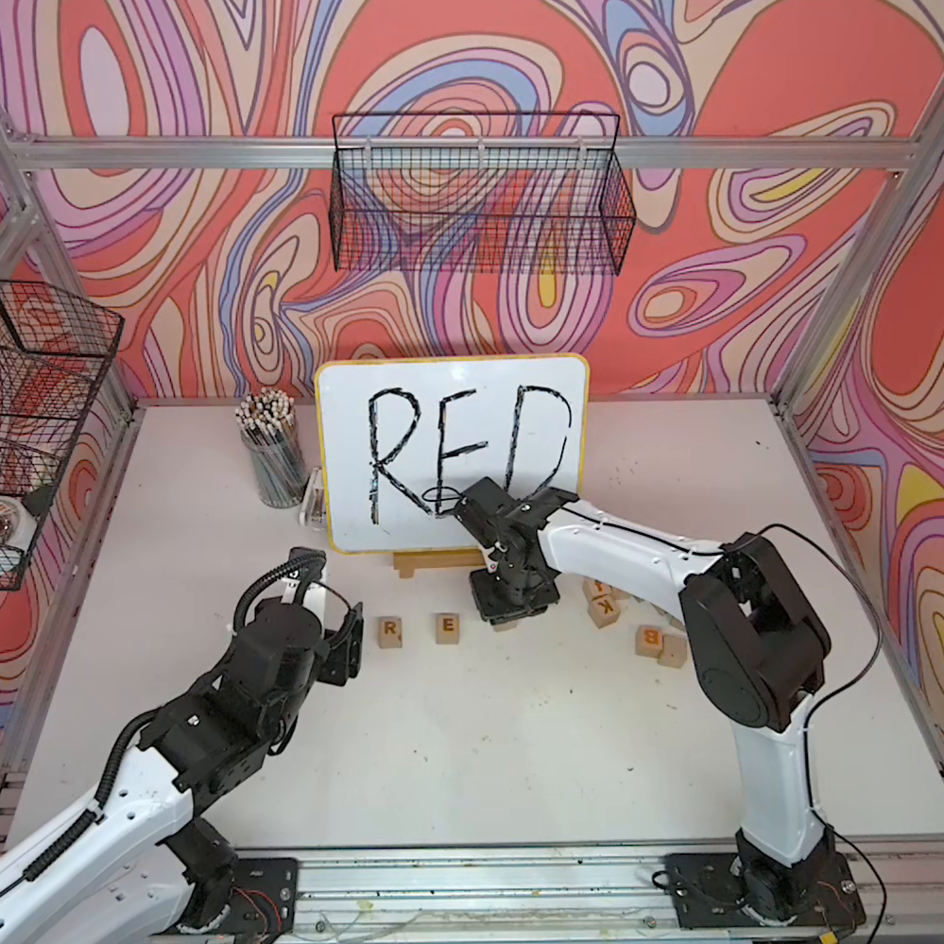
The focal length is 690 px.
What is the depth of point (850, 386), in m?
1.088
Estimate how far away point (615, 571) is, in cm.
61.6
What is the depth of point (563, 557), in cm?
66.9
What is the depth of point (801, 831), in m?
0.620
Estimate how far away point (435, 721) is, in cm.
87.1
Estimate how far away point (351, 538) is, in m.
0.963
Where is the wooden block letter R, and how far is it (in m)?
(390, 632), 0.918 m
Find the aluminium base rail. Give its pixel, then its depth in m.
(242, 922), 0.729 m
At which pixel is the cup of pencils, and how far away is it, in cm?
(267, 421), 94.7 cm
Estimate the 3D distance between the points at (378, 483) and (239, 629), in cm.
37.4
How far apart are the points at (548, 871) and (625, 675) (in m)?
0.258
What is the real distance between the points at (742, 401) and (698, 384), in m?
0.087
